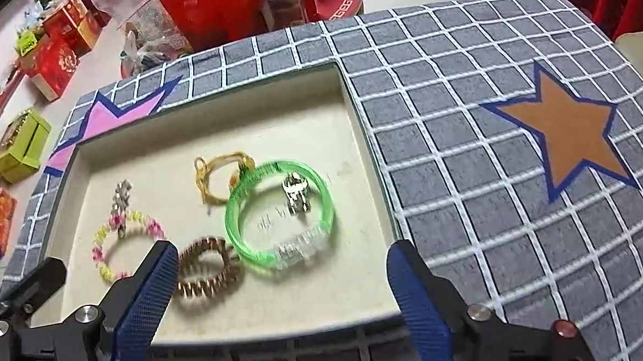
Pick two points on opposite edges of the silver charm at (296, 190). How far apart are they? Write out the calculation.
Real span ≈ 3.0 cm
Endpoints: (293, 172), (300, 213)
Apparent span = √((300 − 293)² + (213 − 172)²) = 42 px
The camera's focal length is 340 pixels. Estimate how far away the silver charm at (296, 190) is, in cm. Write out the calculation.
Depth = focal length × real span / apparent span = 340 × 3.0 / 42 = 24.3 cm
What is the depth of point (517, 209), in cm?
19.0
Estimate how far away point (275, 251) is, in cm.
21.9
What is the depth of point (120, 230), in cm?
27.3
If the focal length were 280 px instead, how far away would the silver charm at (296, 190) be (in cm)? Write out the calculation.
Depth = focal length × real span / apparent span = 280 × 3.0 / 42 = 20.0 cm
